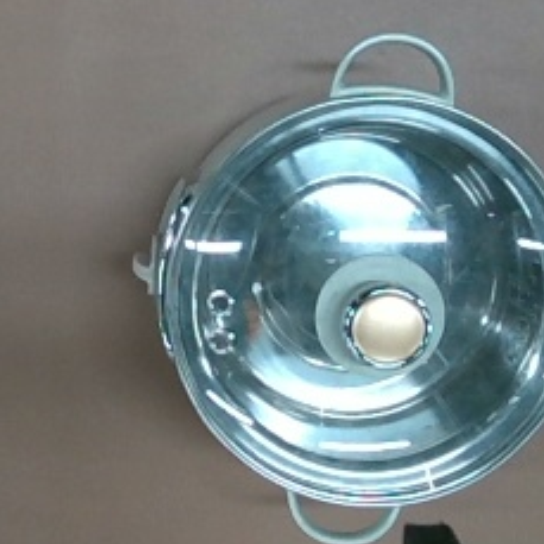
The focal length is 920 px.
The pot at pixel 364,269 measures 24.3 centimetres across.
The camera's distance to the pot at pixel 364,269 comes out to 50.2 centimetres.
